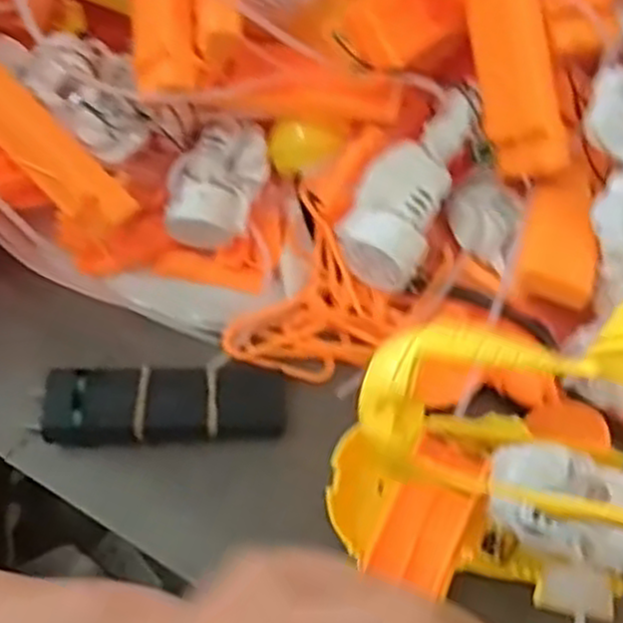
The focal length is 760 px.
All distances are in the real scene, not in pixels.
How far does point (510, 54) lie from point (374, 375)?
0.654 ft

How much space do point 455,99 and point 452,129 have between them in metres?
0.01

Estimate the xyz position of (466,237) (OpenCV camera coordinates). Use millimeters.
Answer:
(78, -37, 378)

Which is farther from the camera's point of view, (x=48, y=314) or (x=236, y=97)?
(x=48, y=314)

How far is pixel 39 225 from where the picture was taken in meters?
0.39

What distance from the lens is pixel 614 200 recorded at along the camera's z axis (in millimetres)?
324

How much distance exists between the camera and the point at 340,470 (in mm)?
335

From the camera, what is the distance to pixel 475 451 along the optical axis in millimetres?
337

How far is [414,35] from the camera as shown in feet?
1.16

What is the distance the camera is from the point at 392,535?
1.076 feet

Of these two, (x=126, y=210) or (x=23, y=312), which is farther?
(x=23, y=312)

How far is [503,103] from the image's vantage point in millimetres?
342

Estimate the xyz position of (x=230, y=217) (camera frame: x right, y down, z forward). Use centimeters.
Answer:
(-4.1, -4.8, 38.1)

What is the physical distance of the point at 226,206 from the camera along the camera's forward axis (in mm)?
379

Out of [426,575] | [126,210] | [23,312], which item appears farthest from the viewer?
[23,312]

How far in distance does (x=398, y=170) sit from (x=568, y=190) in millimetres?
81

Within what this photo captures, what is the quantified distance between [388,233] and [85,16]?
22.5 cm

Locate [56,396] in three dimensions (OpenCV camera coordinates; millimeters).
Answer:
(-117, 39, 355)

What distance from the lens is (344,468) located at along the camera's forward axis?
33.5 cm

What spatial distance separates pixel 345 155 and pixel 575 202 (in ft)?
0.37

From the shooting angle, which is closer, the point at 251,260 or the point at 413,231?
the point at 413,231

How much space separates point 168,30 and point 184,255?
0.371 ft

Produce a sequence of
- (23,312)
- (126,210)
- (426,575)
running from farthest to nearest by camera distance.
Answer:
(23,312), (126,210), (426,575)
